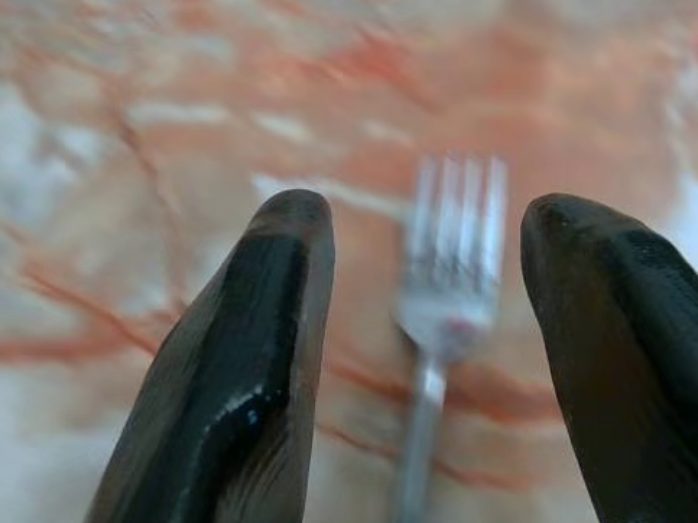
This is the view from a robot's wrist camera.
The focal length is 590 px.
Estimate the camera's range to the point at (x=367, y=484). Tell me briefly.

Approximately 127 millimetres.

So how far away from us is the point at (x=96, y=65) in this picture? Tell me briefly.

It's 229 millimetres away.

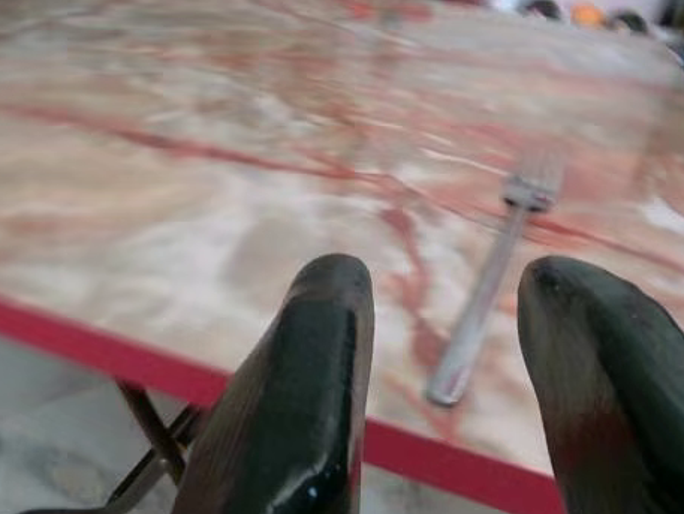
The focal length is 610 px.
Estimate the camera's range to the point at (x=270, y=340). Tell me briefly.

Approximately 71 millimetres.

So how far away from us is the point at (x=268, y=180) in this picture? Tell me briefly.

It's 287 millimetres away.

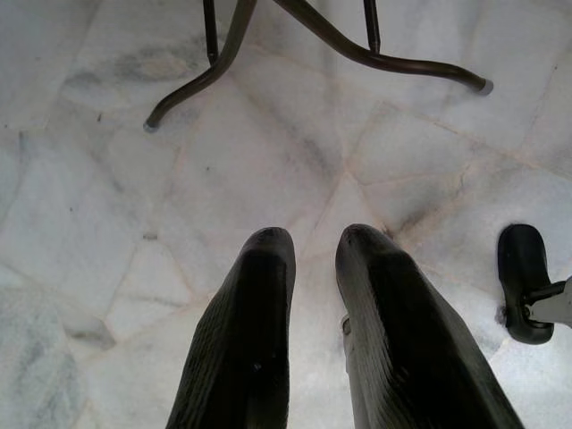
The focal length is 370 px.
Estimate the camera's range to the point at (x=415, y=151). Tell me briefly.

Approximately 651 millimetres.

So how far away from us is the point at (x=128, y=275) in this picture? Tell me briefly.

It's 734 millimetres away.

